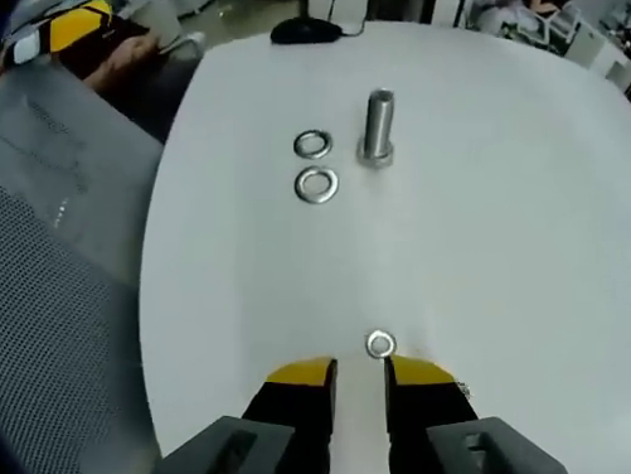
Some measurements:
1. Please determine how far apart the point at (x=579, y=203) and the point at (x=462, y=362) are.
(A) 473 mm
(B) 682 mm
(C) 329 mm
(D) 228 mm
(D) 228 mm
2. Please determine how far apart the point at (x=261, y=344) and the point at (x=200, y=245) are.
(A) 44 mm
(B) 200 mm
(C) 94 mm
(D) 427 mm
(C) 94 mm
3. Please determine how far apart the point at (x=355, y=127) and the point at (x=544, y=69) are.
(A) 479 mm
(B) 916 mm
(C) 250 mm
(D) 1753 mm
(A) 479 mm
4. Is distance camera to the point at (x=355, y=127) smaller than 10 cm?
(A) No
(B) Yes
(A) No
